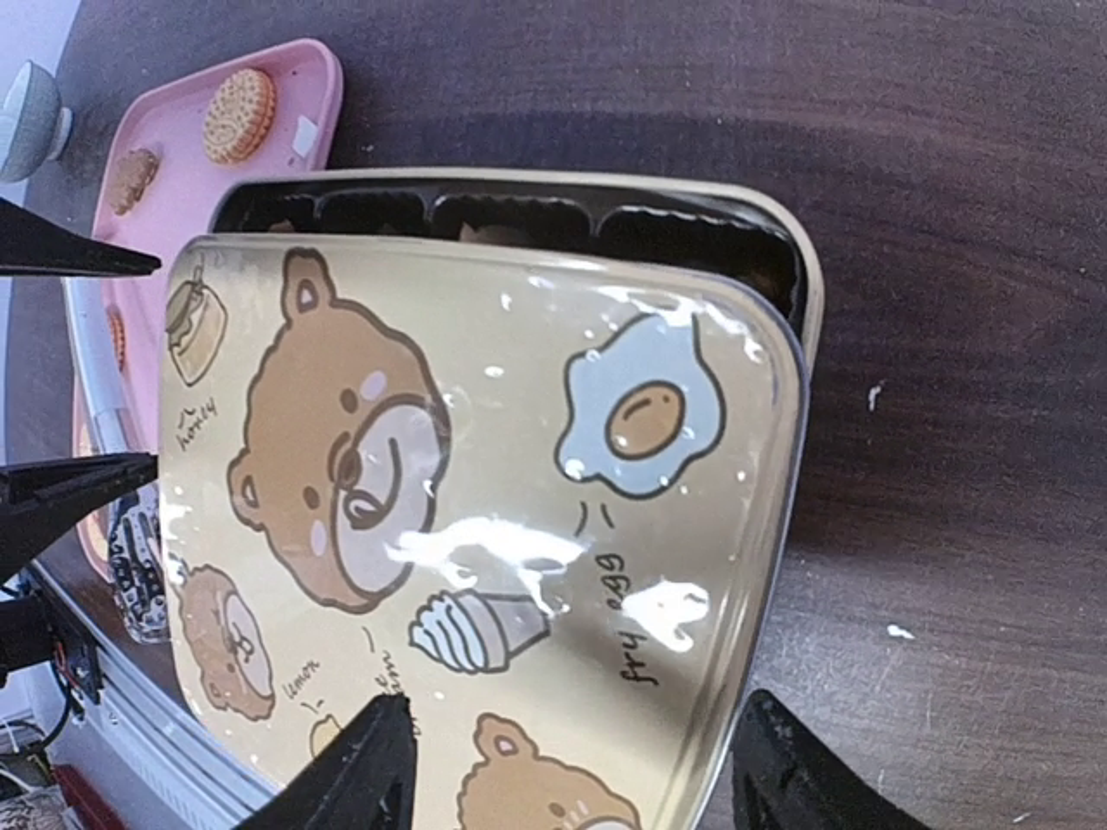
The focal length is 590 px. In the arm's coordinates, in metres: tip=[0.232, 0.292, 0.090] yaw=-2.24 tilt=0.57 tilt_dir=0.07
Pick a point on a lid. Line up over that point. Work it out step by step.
Lid: at (474, 479)
Where the gripper would land: (605, 685)
Error right in the picture ~ -0.027 m
Error up in the picture ~ 0.041 m
Picture right, in the arm's axes = (cos(yaw), sin(yaw)) = (cos(-2.24), sin(-2.24)) = (-0.620, -0.784)
Picture up, in the arm's axes = (-sin(yaw), cos(yaw)) = (0.784, -0.620)
Move = error right * picture right + error up * picture up = -0.027 * (-0.620, -0.784) + 0.041 * (0.784, -0.620) = (0.049, -0.004) m
New position = tip + move = (0.232, 0.292) + (0.049, -0.004) = (0.281, 0.288) m
Distance to move = sqrt(0.049**2 + (-0.004)**2) = 0.049 m
Lined up before moving (within 0.02 m)? 0.049 >= 0.02, so no
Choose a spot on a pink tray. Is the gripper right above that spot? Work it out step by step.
Pink tray: at (163, 121)
Where the gripper would land: (605, 685)
Error right in the picture ~ -0.289 m
Error up in the picture ~ 0.232 m
Picture right, in the arm's axes = (cos(yaw), sin(yaw)) = (cos(-2.24), sin(-2.24)) = (-0.620, -0.784)
Picture up, in the arm's axes = (-sin(yaw), cos(yaw)) = (0.784, -0.620)
Move = error right * picture right + error up * picture up = -0.289 * (-0.620, -0.784) + 0.232 * (0.784, -0.620) = (0.361, 0.083) m
New position = tip + move = (0.232, 0.292) + (0.361, 0.083) = (0.593, 0.375) m
Distance to move = sqrt(0.361**2 + 0.083**2) = 0.370 m
Lined up (within 0.02 m)? 0.370 >= 0.02, so no
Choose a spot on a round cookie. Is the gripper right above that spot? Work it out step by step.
Round cookie: at (244, 104)
Where the gripper would land: (605, 685)
Error right in the picture ~ -0.183 m
Error up in the picture ~ 0.197 m
Picture right, in the arm's axes = (cos(yaw), sin(yaw)) = (cos(-2.24), sin(-2.24)) = (-0.620, -0.784)
Picture up, in the arm's axes = (-sin(yaw), cos(yaw)) = (0.784, -0.620)
Move = error right * picture right + error up * picture up = -0.183 * (-0.620, -0.784) + 0.197 * (0.784, -0.620) = (0.268, 0.021) m
New position = tip + move = (0.232, 0.292) + (0.268, 0.021) = (0.500, 0.313) m
Distance to move = sqrt(0.268**2 + 0.021**2) = 0.269 m
Lined up (within 0.02 m)? 0.269 >= 0.02, so no
